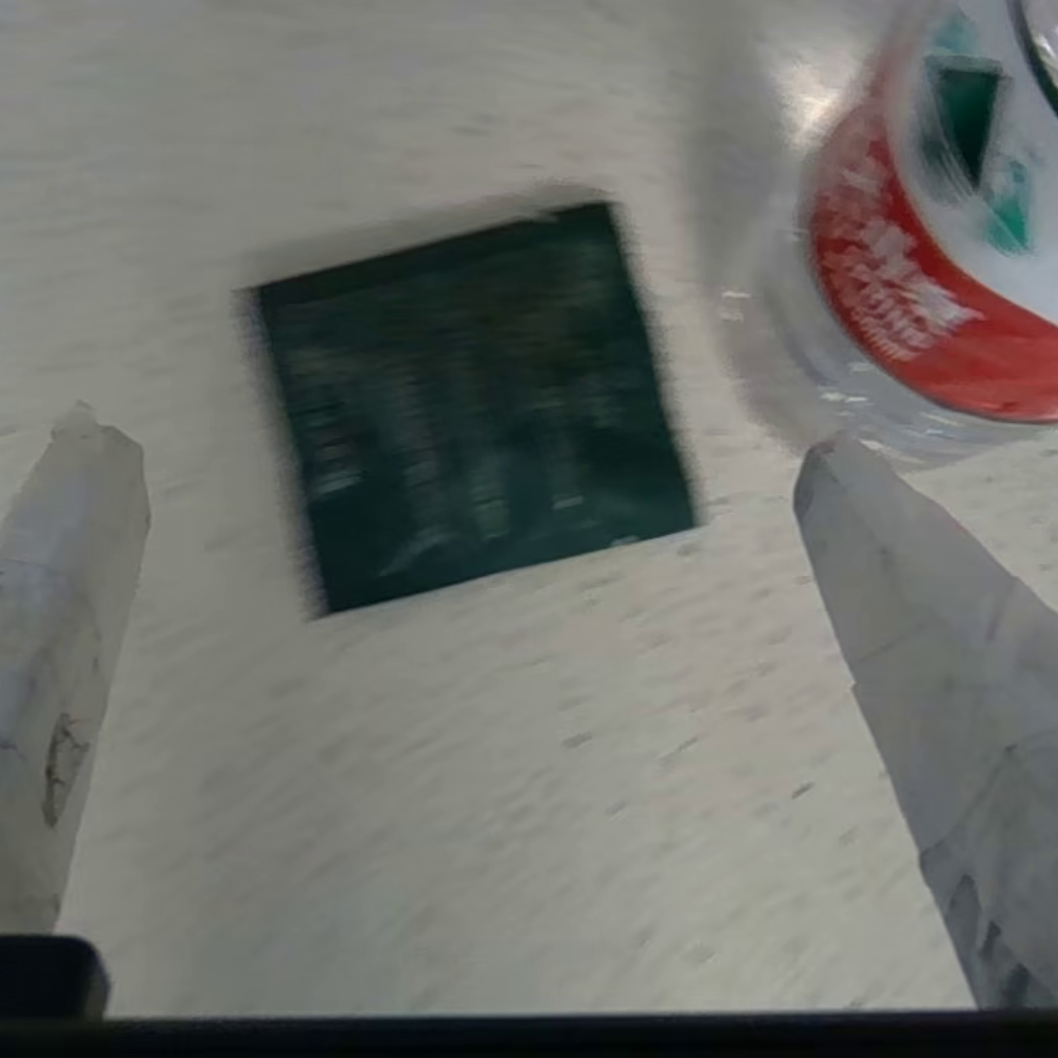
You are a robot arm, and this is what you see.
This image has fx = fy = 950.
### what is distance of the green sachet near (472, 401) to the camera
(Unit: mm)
205 millimeters

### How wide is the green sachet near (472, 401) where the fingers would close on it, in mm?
82 millimeters

